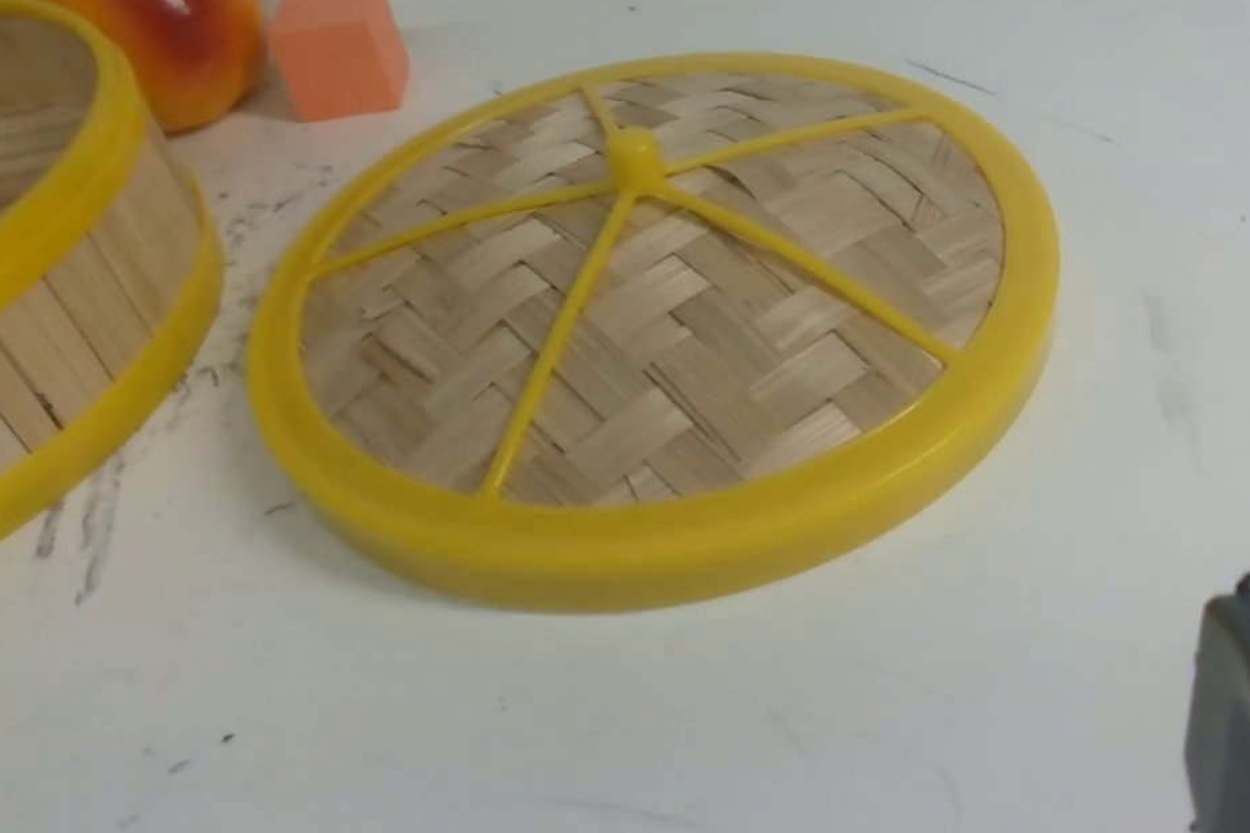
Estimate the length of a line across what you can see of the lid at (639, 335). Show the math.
Physical size ≈ 20.8 cm
Edges: (257, 412), (1056, 252)
Apparent size = sqrt((1056 - 257)^2 + (412 - 252)^2) = 815 px
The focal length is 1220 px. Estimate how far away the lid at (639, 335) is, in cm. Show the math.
Depth = focal length * physical size / apparent size = 1220 * 20.8 / 815 = 31.1 cm
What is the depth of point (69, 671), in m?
0.286
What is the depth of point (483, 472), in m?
0.281
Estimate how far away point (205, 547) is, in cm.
30.8
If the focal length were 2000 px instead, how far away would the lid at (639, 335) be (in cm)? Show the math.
Depth = focal length * physical size / apparent size = 2000 * 20.8 / 815 = 51.0 cm
